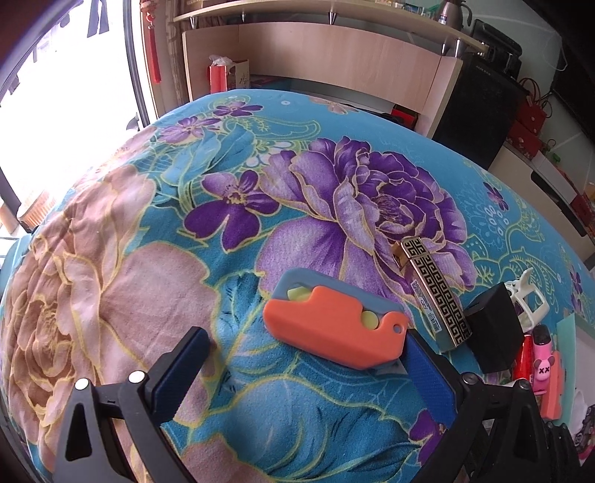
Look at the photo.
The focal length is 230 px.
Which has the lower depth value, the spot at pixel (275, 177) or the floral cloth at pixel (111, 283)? The floral cloth at pixel (111, 283) is closer to the camera.
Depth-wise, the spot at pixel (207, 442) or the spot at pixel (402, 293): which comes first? The nearer one is the spot at pixel (207, 442).
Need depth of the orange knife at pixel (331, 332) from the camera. 9.5 centimetres.
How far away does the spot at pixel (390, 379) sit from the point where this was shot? About 10.5 centimetres.
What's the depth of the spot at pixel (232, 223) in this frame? That's 14.7 centimetres.
